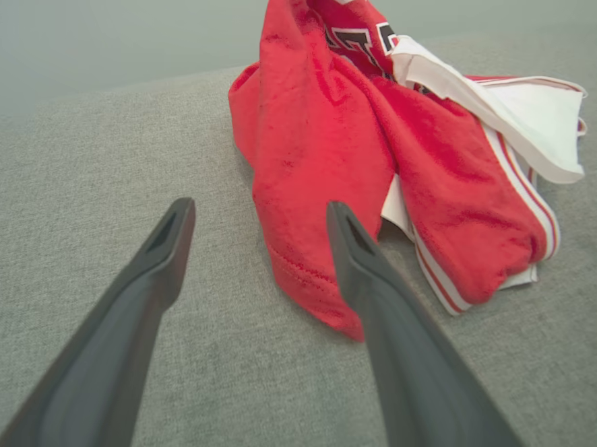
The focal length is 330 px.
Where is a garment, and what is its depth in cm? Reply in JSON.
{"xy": [377, 132], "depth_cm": 17.5}
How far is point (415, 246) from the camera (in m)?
0.163
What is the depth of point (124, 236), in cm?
19.3
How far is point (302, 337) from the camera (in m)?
0.148
